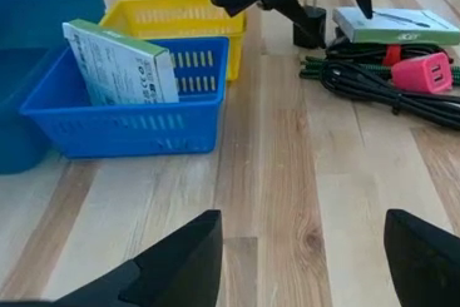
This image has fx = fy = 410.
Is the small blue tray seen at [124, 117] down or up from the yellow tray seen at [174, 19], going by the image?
Down
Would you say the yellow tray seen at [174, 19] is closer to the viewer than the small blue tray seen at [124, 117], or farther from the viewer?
Farther
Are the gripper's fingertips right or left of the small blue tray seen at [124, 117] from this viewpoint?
Right
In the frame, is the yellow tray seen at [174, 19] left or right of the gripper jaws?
Left
